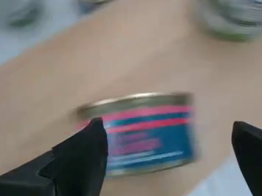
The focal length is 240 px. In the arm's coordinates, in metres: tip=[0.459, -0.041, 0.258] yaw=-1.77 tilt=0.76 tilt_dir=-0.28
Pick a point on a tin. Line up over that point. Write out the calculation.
Tin: pixel (146, 142)
Spot straight below the gripper: (160, 150)
Offset right in the picture: about -0.009 m
Offset up in the picture: about 0.005 m
Picture right, in the arm's axes = (cos(yaw), sin(yaw)) = (cos(-1.77), sin(-1.77)) = (-0.198, -0.980)
Picture up, in the arm's axes = (-sin(yaw), cos(yaw)) = (0.980, -0.198)
Move = offset right * picture right + offset up * picture up = -0.009 * (-0.198, -0.980) + 0.005 * (0.980, -0.198) = (0.007, 0.008) m
New position = tip + move = (0.459, -0.041) + (0.007, 0.008) = (0.466, -0.033) m
Length of the move = sqrt(0.007^2 + 0.008^2) = 0.011 m
Lined up before the move (within 0.02 m)? 0.011 < 0.02, so yes
